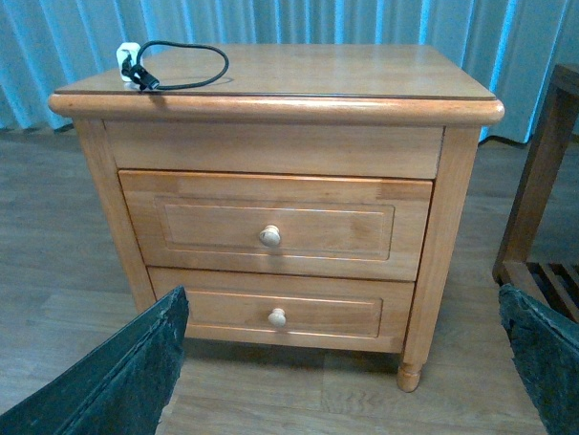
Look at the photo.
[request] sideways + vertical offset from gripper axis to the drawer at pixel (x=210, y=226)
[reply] Left 13.2 cm, down 19.3 cm
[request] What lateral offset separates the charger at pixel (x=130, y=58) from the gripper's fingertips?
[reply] Left 19.9 cm
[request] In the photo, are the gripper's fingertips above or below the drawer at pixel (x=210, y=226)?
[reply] Below
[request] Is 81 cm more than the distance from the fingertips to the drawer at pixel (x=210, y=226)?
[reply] Yes
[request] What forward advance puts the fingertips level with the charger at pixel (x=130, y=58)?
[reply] 35.7 cm
